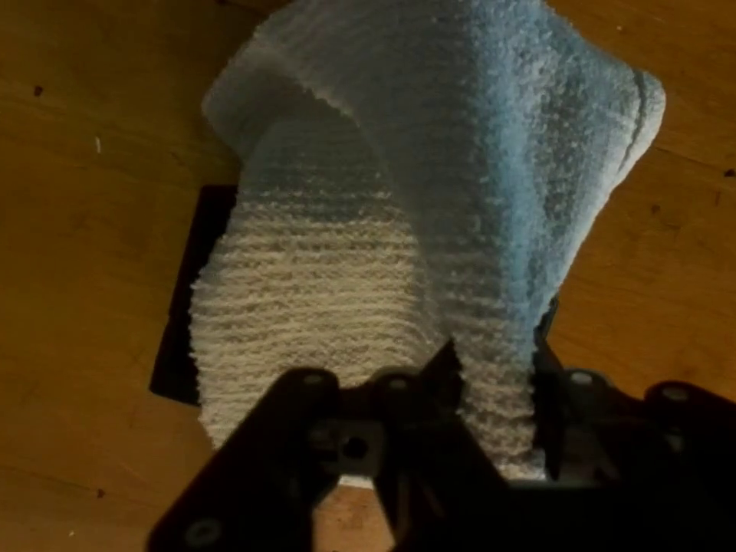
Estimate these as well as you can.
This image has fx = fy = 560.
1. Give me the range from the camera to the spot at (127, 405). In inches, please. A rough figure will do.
The depth is 14 in.
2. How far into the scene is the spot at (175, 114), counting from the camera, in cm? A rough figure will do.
Around 32 cm.
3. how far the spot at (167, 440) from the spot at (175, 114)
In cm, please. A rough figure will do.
Around 20 cm.
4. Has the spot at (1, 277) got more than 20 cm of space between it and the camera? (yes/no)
yes
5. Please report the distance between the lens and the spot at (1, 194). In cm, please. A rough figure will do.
Its depth is about 33 cm.
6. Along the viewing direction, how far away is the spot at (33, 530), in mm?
366 mm.
